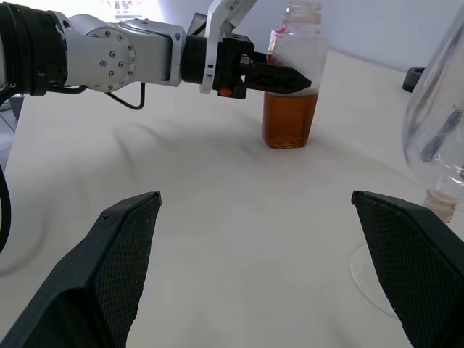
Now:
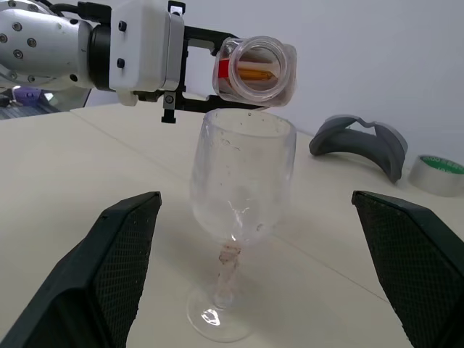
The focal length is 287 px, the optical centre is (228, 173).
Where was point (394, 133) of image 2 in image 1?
out of view
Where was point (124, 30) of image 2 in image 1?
moved
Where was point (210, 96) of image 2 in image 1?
moved
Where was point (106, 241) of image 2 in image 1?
on the gripper
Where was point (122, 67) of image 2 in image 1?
moved
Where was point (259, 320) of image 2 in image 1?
hidden
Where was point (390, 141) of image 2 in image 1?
out of view
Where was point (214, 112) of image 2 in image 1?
moved
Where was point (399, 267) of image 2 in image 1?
on the gripper
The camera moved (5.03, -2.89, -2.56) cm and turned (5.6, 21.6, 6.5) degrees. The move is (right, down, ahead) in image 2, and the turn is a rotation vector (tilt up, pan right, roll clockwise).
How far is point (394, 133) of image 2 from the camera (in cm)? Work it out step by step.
Same point in image 1: out of view, so can't triangulate
Estimated depth ≈ 50.5 cm
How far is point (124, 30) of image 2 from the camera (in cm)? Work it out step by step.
Same point in image 1: it moved, so can't triangulate
Estimated depth ≈ 16.2 cm
